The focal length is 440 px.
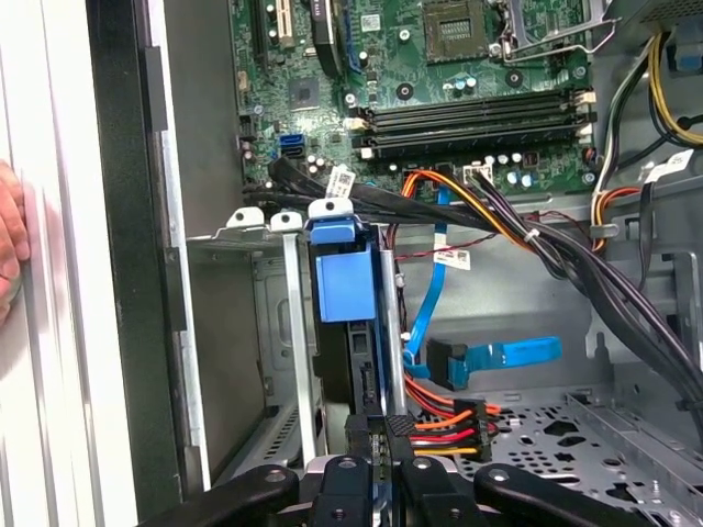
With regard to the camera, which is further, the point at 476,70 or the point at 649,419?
the point at 476,70

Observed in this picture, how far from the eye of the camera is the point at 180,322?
164 mm

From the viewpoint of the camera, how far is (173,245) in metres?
0.16

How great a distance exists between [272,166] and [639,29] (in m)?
0.24

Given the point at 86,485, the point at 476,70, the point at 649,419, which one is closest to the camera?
the point at 649,419

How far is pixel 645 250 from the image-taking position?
0.743ft

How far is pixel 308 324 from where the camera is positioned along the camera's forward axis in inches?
7.18

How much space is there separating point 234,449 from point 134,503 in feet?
0.26

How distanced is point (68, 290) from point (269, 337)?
171 millimetres

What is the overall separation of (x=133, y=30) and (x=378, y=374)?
16.0cm

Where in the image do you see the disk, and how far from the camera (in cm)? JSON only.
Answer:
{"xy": [349, 286], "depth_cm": 16.9}

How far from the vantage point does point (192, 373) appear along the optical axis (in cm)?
16.5

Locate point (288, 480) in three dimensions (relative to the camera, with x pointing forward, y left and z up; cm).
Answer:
(10.8, 1.5, -5.3)

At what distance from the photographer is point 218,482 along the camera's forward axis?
19.9cm

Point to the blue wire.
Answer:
[505, 355]

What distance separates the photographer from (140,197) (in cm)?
15.9

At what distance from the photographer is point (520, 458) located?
236mm

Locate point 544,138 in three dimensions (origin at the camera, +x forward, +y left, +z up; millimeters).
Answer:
(284, -128, 85)
